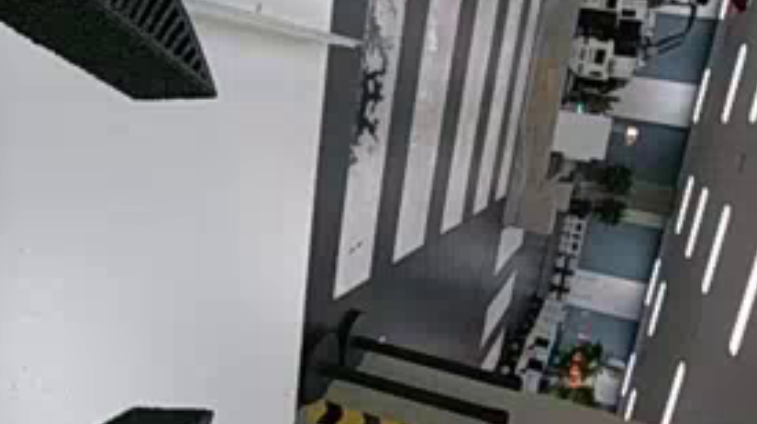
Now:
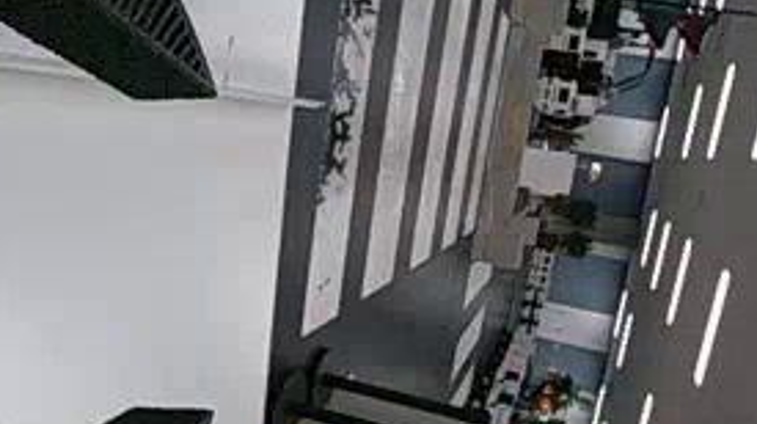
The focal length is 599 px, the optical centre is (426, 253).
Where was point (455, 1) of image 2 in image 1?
out of view
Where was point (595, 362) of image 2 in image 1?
[626, 329]
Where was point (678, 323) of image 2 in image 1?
[713, 291]
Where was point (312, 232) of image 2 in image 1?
[344, 194]
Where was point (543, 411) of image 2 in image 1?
[572, 378]
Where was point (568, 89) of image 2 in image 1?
[604, 50]
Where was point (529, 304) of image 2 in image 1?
[560, 271]
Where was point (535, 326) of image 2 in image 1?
[565, 293]
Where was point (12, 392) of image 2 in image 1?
[41, 336]
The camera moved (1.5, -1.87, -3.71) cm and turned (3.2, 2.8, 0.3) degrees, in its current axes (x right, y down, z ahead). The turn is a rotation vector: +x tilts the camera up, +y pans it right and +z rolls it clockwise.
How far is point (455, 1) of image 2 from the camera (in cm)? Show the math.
Match in image 1: out of view, so can't triangulate
Depth by eye ~ 405.3 cm
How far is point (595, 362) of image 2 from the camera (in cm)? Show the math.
Match in image 1: (626, 329)
Lens distortion: small
With the camera's turn undone = (626, 329) rotated by (-3.2, -2.8, -0.3) degrees = (596, 361)
Shift in x = 596 - 595 = 1 px, too small to triangulate
Depth by eye ~ 1337.6 cm
